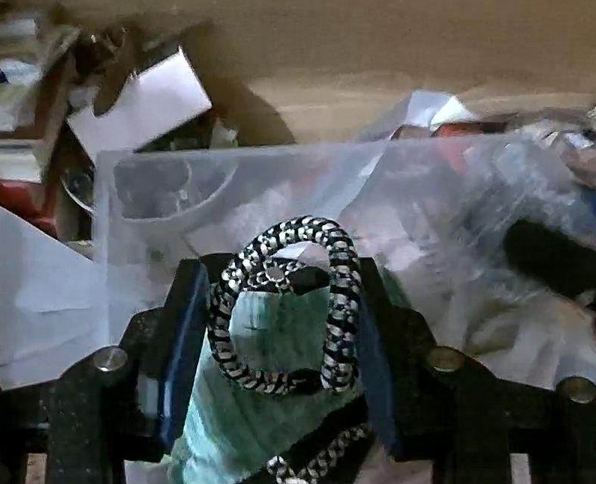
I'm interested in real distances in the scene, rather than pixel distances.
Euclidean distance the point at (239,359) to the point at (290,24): 0.223 m
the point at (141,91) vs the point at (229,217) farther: the point at (229,217)
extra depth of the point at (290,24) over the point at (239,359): 0.135 m
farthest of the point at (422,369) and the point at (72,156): the point at (72,156)
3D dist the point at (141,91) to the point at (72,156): 0.054 m
